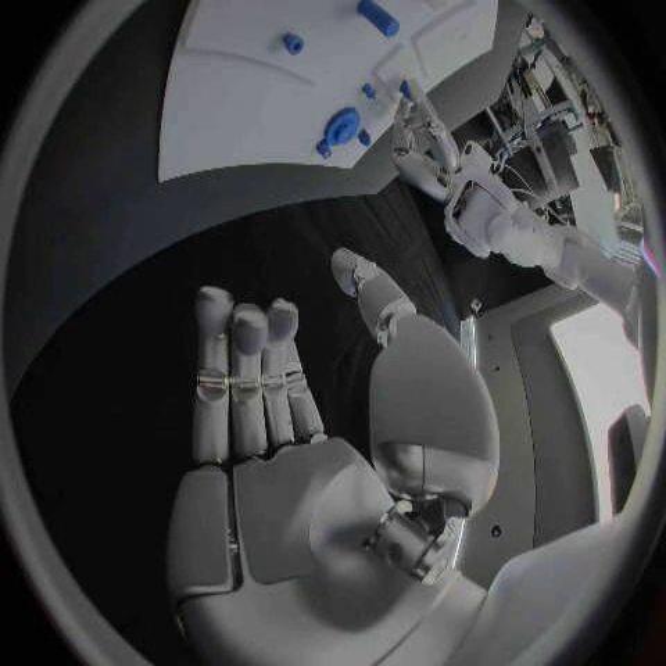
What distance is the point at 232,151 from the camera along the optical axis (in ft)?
0.52

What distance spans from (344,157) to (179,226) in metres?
0.32

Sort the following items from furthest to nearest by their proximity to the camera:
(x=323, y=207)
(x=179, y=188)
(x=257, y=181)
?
(x=323, y=207) → (x=257, y=181) → (x=179, y=188)

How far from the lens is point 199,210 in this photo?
20.0 cm

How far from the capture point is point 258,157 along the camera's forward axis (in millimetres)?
194

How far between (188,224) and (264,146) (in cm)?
13.3

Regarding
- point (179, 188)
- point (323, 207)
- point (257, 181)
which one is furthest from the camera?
point (323, 207)

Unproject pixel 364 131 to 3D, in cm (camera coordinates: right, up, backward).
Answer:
(6.6, 29.1, -26.2)

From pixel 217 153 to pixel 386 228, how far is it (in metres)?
1.60

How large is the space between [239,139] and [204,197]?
8.1 cm

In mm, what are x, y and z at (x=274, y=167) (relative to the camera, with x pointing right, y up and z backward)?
(-80, 200, -236)

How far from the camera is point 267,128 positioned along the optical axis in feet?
0.53

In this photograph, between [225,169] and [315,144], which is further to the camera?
[315,144]

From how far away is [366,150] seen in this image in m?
0.35

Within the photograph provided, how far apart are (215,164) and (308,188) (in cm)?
24.0

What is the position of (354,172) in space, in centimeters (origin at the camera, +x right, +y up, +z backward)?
(7.0, 33.5, -42.3)

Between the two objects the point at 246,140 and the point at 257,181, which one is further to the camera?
the point at 257,181

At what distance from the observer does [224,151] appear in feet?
0.49

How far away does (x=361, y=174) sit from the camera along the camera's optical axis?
45.6cm

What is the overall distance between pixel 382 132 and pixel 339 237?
734 millimetres

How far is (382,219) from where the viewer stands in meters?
1.46

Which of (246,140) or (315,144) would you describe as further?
(315,144)

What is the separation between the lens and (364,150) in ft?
1.10
